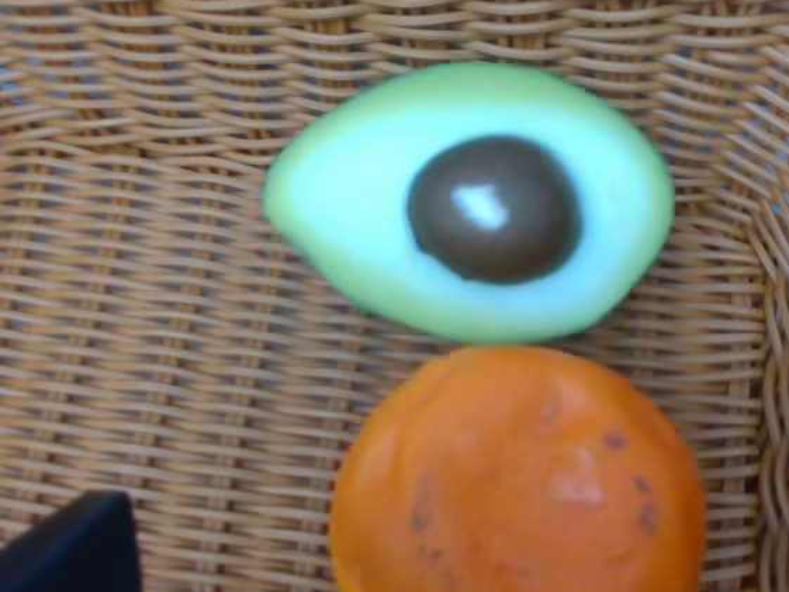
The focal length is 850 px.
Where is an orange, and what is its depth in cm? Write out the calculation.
Location: (521, 501)
Edges: (334, 497), (703, 497)
Size in the image = 703 − 334 = 369 px
Physical size ≈ 7.1 cm
Distance from the camera = focal length × physical size / size in the image = 850 × 7.1 / 369 = 16.4 cm
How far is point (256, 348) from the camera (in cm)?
22.6
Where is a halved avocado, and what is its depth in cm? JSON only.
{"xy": [471, 200], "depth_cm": 17.7}
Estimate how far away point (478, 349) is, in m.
0.17
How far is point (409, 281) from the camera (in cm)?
18.8
